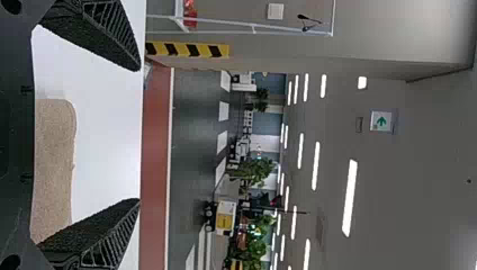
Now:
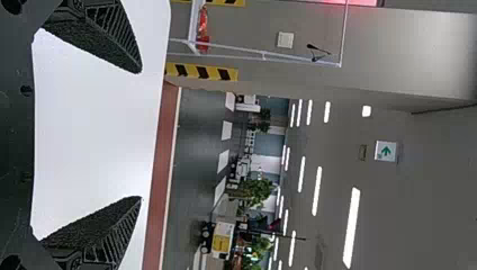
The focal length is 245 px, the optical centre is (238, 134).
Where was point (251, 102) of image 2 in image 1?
[247, 82]
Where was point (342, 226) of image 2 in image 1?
[341, 198]
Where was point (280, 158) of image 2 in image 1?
[279, 136]
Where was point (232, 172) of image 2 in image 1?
[231, 153]
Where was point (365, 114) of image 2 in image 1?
[360, 86]
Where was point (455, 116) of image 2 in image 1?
[450, 81]
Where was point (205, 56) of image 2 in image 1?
[194, 33]
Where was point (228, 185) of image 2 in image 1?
[229, 165]
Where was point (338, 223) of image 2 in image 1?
[337, 195]
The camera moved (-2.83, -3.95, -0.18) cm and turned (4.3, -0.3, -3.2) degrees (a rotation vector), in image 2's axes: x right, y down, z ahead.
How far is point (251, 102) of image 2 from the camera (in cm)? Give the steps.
Same point in image 1: (247, 82)
Lens distortion: small
Corrected for the turn = (247, 82) rotated by (-4.3, 0.3, 3.2) degrees = (251, 102)
Disparity in x = 251 - 251 = 0 px, too small to triangulate
Estimated depth ≈ 922.0 cm
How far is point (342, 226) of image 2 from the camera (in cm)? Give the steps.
Same point in image 1: (341, 198)
Lens distortion: small
Corrected for the turn = (341, 198) rotated by (-4.3, 0.3, 3.2) degrees = (341, 224)
Disparity in y = 224 - 226 = -2 px, too small to triangulate
Estimated depth ≈ 435.3 cm
